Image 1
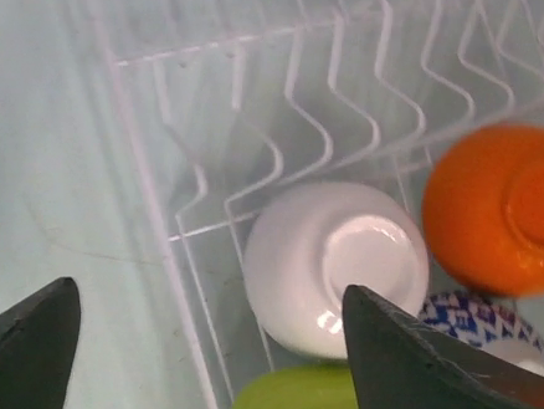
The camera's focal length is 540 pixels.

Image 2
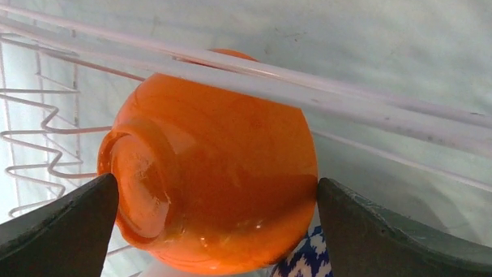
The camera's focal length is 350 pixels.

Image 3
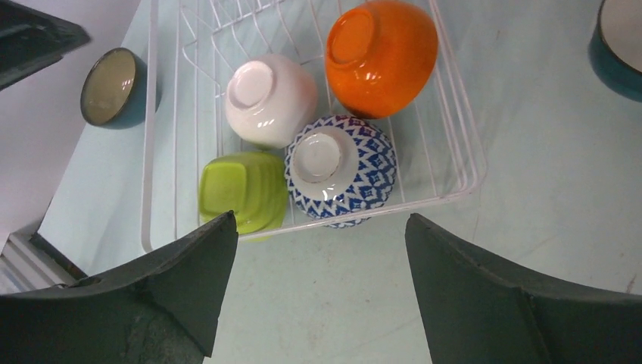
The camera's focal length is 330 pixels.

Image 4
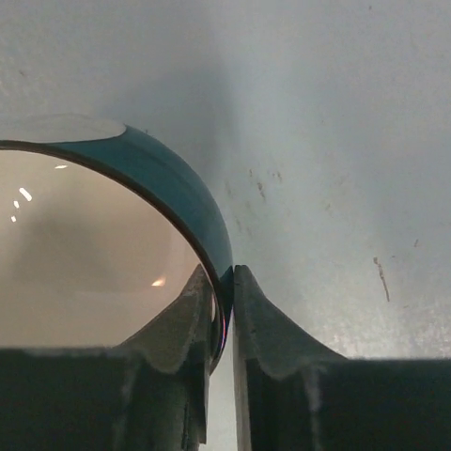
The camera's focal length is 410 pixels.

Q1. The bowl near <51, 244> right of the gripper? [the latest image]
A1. nope

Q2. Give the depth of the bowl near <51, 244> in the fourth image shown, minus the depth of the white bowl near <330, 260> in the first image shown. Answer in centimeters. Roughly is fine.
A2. -11 cm

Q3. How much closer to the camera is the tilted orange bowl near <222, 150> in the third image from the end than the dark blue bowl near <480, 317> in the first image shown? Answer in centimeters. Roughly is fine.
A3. 19 cm

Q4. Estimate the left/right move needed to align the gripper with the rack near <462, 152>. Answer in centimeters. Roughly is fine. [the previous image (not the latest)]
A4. right 14 cm

